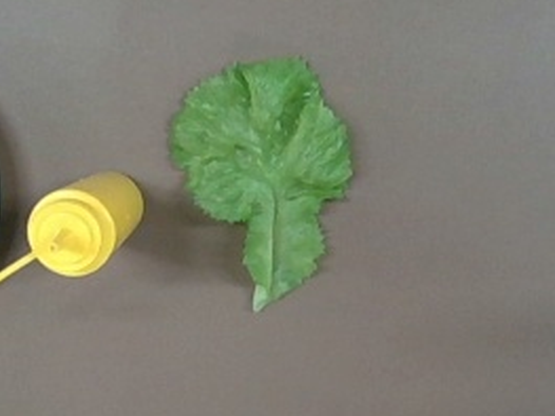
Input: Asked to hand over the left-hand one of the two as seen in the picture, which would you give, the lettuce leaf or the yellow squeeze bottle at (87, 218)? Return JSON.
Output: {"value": "the yellow squeeze bottle"}
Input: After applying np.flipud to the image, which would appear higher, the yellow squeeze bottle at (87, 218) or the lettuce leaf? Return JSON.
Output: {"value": "the yellow squeeze bottle"}
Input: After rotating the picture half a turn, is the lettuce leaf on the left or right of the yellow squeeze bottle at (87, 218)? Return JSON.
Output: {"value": "left"}
